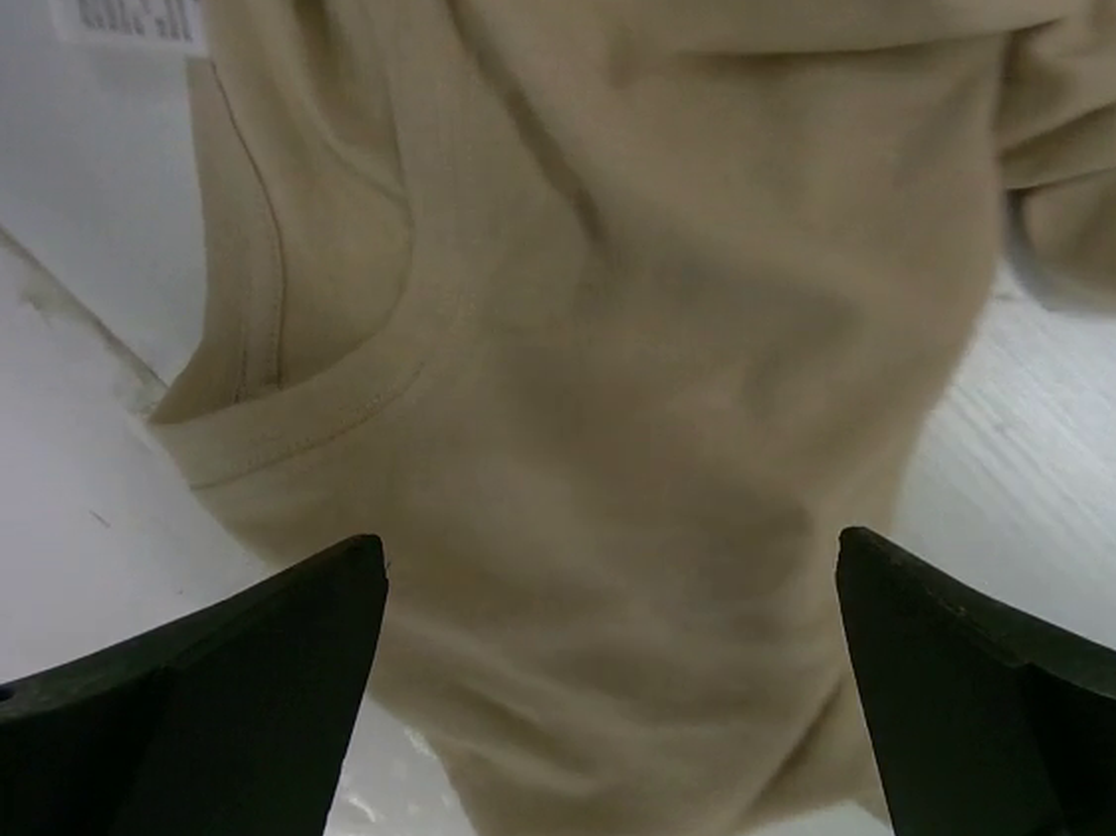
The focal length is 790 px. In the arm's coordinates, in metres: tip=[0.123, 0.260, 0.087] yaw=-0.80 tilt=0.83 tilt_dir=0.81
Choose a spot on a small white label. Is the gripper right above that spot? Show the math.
Small white label: at (147, 6)
Spot straight below the gripper: (627, 517)
Gap right in the image ≈ -0.120 m
Gap up in the image ≈ 0.130 m
Image right, in the arm's axes = (cos(yaw), sin(yaw)) = (cos(-0.80), sin(-0.80)) = (0.697, -0.717)
Image up, in the arm's axes = (-sin(yaw), cos(yaw)) = (0.717, 0.697)
Move = gap right · image right + gap up · image up = -0.120 · (0.697, -0.717) + 0.130 · (0.717, 0.697) = (0.010, 0.177) m
New position = tip + move = (0.123, 0.260) + (0.010, 0.177) = (0.133, 0.437) m
Length of the move = √(0.010² + 0.177²) = 0.177 m
Lined up (within 0.02 m)? 0.177 ≥ 0.02, so no
